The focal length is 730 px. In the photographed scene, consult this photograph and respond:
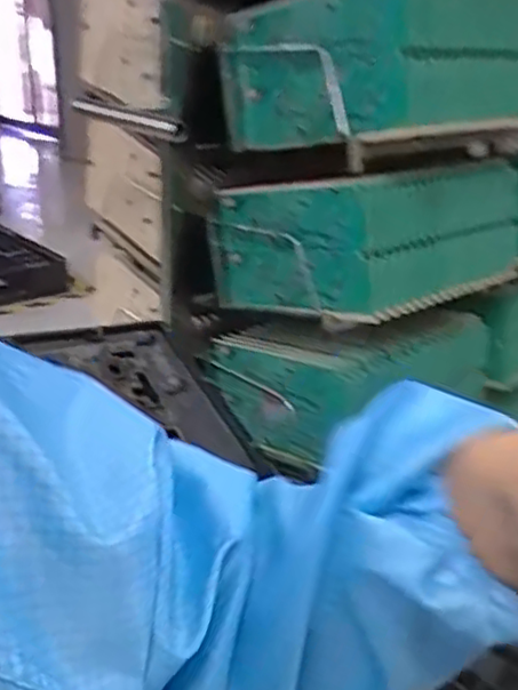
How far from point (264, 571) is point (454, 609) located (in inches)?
3.87

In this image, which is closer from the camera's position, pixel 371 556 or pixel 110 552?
pixel 371 556

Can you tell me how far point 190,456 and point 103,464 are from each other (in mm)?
88

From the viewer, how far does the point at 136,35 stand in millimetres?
1042

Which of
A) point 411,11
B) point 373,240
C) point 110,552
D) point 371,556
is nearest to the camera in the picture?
point 371,556

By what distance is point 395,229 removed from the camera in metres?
0.926

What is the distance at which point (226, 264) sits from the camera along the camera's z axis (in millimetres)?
1084

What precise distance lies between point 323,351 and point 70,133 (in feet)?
1.790

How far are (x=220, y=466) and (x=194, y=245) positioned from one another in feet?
2.600

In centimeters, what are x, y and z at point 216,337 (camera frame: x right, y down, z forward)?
(-6.7, -0.9, 115.2)

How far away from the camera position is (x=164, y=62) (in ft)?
3.346

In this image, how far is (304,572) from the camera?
298 millimetres

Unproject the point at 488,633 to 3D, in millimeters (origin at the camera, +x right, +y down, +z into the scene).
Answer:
(79, 99, 241)

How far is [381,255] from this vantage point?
3.007 feet

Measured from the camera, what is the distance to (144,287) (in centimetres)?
129.4

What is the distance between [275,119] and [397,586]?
0.805 m

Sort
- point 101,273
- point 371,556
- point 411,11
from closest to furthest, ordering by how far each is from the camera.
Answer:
point 371,556, point 411,11, point 101,273

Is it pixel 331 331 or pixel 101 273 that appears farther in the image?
pixel 101 273

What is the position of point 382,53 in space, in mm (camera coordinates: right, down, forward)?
(129, -302, 808)

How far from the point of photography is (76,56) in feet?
3.797

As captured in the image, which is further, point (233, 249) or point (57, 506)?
point (233, 249)

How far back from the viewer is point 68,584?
24.8cm

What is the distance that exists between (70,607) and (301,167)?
77.4 cm
